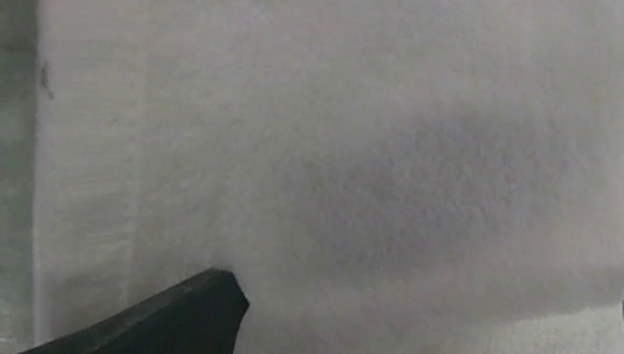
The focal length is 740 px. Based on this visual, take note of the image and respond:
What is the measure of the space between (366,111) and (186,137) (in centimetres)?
3.6

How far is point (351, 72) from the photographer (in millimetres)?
152

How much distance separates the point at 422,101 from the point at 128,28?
5.9cm

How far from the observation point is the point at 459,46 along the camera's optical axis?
15.7cm

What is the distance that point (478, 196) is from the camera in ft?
0.532

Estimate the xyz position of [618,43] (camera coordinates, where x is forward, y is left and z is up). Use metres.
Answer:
(0.162, -0.071, 0.031)

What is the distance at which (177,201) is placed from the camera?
15.2cm

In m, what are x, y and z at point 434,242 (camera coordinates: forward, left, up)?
(0.162, -0.028, -0.015)

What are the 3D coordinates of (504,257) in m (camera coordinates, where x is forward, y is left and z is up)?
(0.166, -0.045, -0.019)

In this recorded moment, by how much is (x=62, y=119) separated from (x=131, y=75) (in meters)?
0.015

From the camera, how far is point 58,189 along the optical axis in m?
0.148

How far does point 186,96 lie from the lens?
0.482ft

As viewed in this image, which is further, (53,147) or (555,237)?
(555,237)

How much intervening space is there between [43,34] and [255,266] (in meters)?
0.058

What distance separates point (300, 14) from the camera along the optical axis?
0.148 metres

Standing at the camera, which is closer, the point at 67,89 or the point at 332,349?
the point at 67,89

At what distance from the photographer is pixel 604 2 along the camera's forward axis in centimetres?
16.1

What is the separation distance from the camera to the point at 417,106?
15.7 cm

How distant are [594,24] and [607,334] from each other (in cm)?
7.7

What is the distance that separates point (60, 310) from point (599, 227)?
119mm
